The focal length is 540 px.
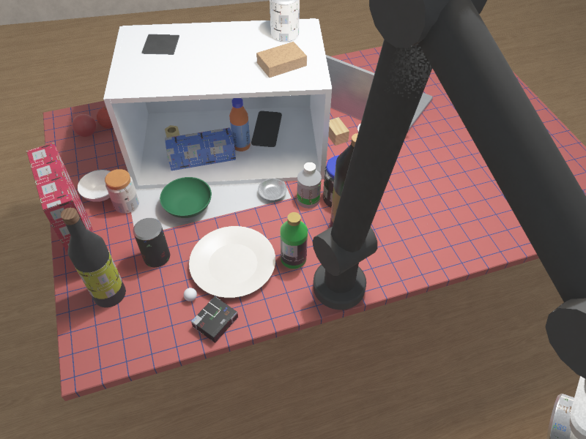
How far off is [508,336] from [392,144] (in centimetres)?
158.5

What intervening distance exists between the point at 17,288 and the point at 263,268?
4.710 ft

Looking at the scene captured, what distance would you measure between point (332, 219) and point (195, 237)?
35.4cm

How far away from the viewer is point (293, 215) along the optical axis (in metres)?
1.214

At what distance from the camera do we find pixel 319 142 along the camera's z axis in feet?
4.853

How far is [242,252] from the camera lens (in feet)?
4.406

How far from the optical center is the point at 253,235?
1.362 meters

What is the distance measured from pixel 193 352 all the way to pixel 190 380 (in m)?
0.887

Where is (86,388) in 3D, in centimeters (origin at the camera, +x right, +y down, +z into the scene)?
(-43.5, 35.8, 113.0)

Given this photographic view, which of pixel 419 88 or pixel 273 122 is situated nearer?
pixel 419 88

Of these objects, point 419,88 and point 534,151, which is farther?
point 419,88

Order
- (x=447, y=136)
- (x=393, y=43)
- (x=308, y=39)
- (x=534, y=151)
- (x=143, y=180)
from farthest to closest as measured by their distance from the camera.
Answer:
(x=447, y=136), (x=143, y=180), (x=308, y=39), (x=393, y=43), (x=534, y=151)

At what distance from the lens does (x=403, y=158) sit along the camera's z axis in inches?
61.40

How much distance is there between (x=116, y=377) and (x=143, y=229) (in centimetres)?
33.0

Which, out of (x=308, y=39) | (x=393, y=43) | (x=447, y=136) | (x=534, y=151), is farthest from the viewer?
(x=447, y=136)

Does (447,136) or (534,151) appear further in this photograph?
(447,136)

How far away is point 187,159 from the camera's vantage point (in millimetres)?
1486

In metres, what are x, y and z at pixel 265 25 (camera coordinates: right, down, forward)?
(-0.073, -0.516, 1.427)

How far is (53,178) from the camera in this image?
114.5cm

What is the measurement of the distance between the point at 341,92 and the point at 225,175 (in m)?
0.439

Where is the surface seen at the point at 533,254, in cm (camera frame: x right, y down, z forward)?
(60.6, 9.0, 135.0)

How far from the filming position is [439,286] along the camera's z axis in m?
1.309

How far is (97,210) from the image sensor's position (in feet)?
4.697
